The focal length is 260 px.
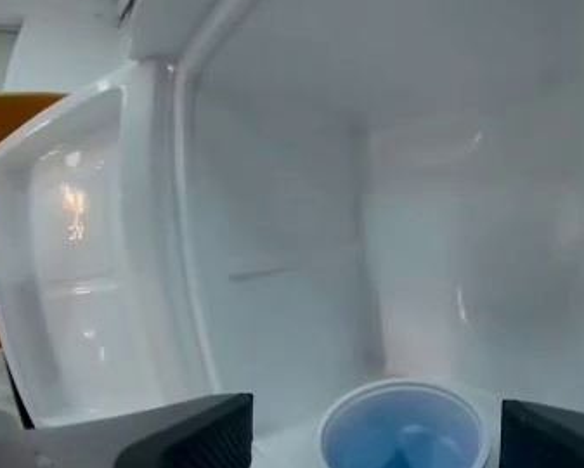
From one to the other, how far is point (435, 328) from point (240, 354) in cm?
42.7

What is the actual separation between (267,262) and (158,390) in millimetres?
350

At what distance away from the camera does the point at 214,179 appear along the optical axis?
556 mm

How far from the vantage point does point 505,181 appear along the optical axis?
355 mm

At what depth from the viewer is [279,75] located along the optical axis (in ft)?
1.880

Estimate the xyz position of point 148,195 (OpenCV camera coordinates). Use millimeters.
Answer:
(-269, -75, 495)

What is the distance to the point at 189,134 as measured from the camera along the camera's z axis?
535 mm

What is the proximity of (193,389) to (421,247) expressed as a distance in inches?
22.15

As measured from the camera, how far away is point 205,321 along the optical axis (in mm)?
507

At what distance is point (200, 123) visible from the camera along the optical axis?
55.1 cm

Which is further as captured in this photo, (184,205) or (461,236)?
(184,205)

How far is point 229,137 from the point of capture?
0.576 m

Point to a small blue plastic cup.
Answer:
(402,463)

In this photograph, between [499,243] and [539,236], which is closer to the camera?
[539,236]

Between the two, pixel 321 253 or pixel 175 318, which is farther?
pixel 321 253

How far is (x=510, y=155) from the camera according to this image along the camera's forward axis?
13.52 inches

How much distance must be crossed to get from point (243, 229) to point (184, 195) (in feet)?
0.440

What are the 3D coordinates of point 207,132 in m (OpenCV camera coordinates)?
(-0.182, -0.211, 0.558)
